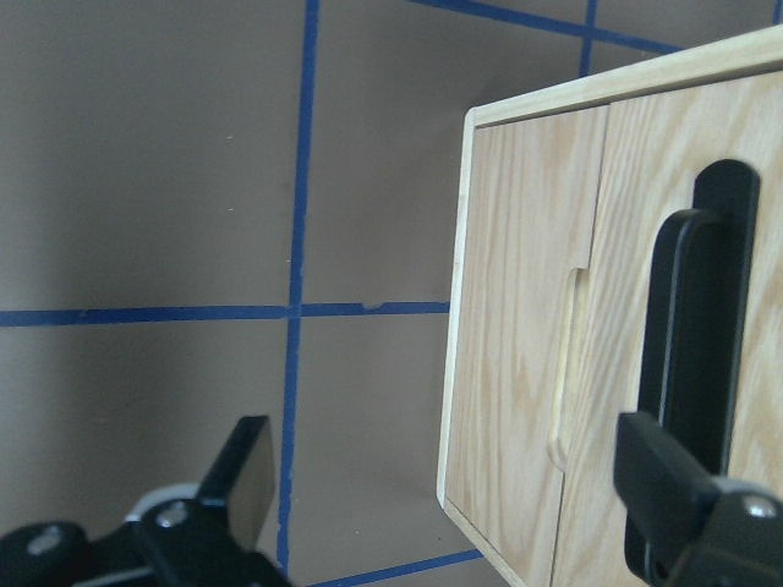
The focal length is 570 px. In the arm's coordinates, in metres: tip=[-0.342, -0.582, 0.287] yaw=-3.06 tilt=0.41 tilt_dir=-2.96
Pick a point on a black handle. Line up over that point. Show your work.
Black handle: pixel (684, 319)
Where the gripper would land: (271, 287)
Gap right in the image ≈ 0.127 m
Gap up in the image ≈ 0.013 m (as if seen from straight overhead; perspective puts the point's pixel below the landing spot)
Image right, in the arm's axes = (cos(yaw), sin(yaw)) = (cos(-3.06), sin(-3.06)) = (-0.997, -0.082)
Image up, in the arm's axes = (-sin(yaw), cos(yaw)) = (0.082, -0.997)
Move = gap right × image right + gap up × image up = 0.127 × (-0.997, -0.082) + 0.013 × (0.082, -0.997) = (-0.126, -0.023) m
Goal = tip + move = (-0.342, -0.582) + (-0.126, -0.023) = (-0.468, -0.605) m
Distance to move = √((-0.126)² + (-0.023)²) = 0.128 m
Lined up before moving (within 0.02 m)? 0.128 ≥ 0.02, so no
